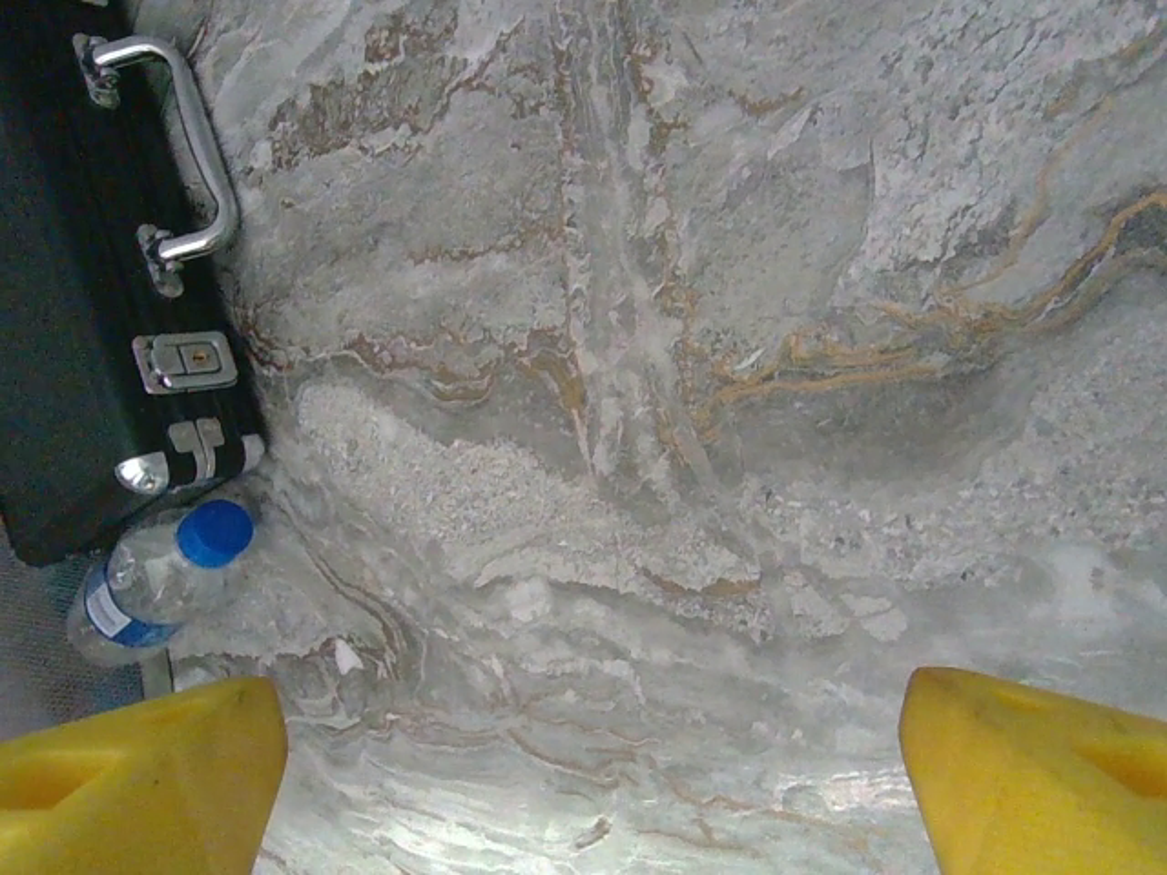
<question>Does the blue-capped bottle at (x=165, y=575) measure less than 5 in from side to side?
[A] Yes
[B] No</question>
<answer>[A]</answer>
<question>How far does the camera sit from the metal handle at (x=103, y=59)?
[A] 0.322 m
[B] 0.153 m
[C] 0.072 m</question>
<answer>[A]</answer>
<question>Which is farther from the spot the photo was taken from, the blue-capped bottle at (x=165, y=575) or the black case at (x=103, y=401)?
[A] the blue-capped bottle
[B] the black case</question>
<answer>[A]</answer>
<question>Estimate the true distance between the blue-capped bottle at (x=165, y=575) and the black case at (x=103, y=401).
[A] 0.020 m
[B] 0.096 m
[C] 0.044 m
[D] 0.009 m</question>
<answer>[B]</answer>
